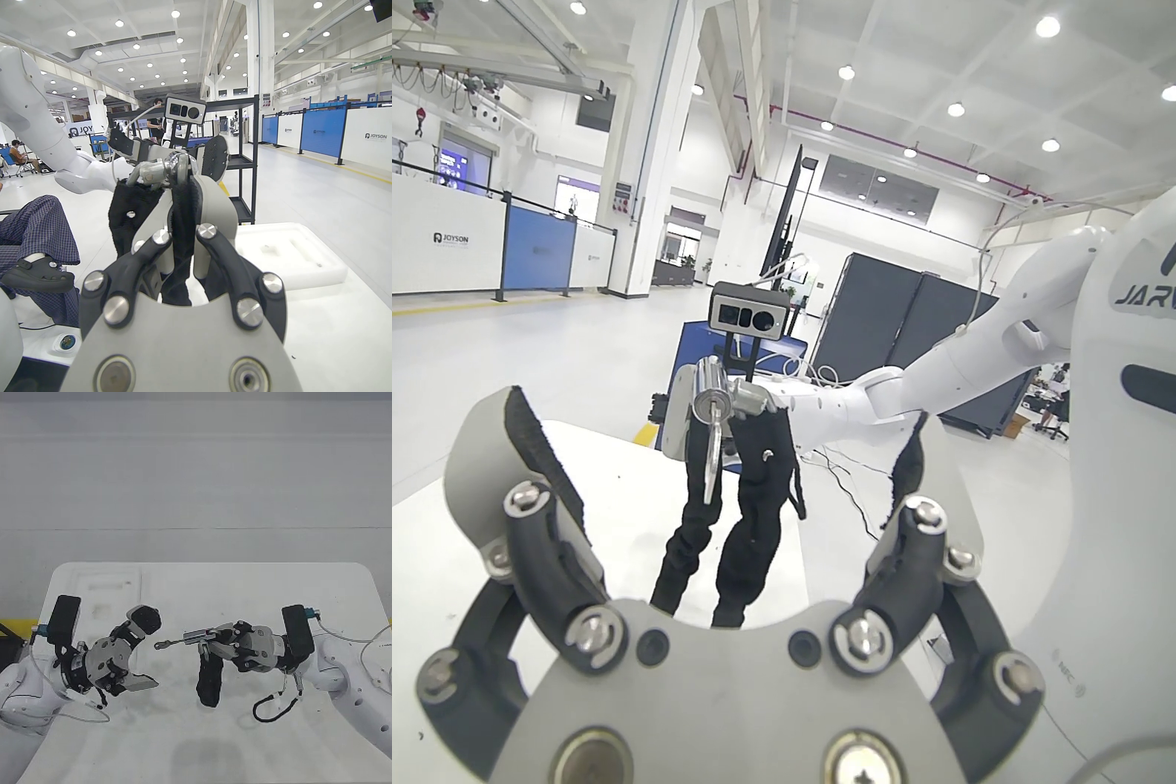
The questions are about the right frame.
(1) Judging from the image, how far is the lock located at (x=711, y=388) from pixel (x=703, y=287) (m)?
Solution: Roughly 7.424m
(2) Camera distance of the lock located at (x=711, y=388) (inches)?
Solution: Roughly 6.4in
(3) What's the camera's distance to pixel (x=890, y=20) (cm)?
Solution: Roughly 405.6cm
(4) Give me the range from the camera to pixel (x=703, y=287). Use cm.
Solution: Roughly 709.5cm
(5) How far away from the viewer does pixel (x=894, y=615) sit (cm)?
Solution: Roughly 6.7cm
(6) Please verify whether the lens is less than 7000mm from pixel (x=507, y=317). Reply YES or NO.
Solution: YES
